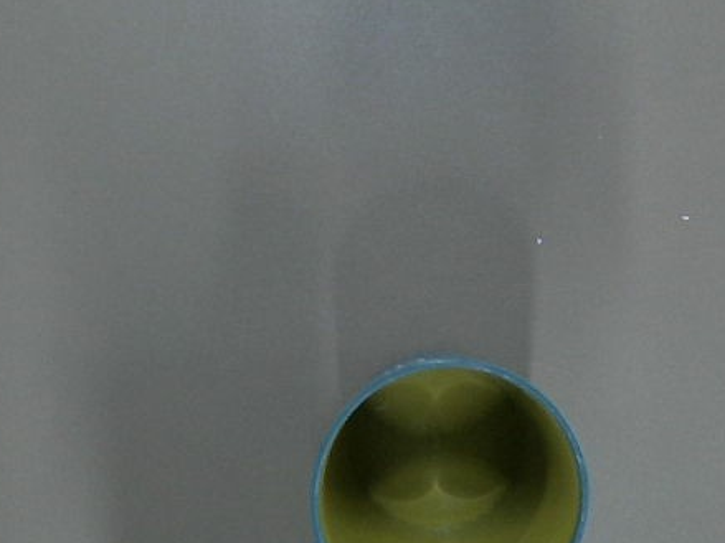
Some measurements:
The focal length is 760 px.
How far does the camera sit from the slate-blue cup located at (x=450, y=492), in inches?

Approx. 12.7 inches.

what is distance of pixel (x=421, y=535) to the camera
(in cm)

Approx. 32.0 centimetres.

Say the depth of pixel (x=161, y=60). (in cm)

Approx. 33.8 centimetres.

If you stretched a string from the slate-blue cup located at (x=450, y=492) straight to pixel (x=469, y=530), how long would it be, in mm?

Approx. 18 millimetres.

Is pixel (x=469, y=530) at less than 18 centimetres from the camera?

No.

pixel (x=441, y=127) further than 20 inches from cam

No.

